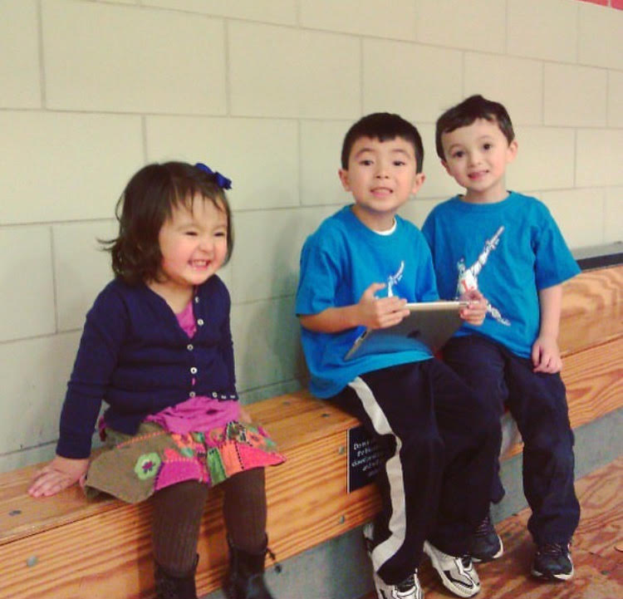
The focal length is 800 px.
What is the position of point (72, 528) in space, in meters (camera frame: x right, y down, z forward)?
(-0.36, 0.35, 1.20)

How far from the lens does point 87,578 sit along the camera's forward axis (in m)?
1.23

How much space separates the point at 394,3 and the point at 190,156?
0.78m

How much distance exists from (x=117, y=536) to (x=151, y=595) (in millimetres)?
133

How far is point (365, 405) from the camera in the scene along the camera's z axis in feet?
5.32

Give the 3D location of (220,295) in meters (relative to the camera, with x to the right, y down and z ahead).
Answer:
(-0.16, -0.01, 1.44)

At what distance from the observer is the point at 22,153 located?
142 cm

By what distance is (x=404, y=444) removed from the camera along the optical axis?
1.54 metres

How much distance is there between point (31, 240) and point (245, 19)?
2.24 feet

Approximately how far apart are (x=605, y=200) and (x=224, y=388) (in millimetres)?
2007

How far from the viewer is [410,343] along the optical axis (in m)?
1.69

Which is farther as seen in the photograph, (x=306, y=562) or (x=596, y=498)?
(x=596, y=498)

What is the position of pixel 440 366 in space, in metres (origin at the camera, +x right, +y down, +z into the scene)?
(0.28, 0.14, 1.71)

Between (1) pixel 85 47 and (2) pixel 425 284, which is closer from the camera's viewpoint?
(1) pixel 85 47

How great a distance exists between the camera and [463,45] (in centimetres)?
229

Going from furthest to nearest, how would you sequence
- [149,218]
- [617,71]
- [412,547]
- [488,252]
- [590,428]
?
1. [617,71]
2. [590,428]
3. [488,252]
4. [412,547]
5. [149,218]

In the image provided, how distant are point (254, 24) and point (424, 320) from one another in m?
0.75

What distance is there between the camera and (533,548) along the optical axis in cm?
188

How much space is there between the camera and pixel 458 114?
1.91 metres

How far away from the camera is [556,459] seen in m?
1.77

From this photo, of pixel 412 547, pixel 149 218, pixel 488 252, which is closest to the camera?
pixel 149 218

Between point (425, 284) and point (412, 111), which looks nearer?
point (425, 284)

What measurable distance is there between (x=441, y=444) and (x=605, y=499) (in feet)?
2.77
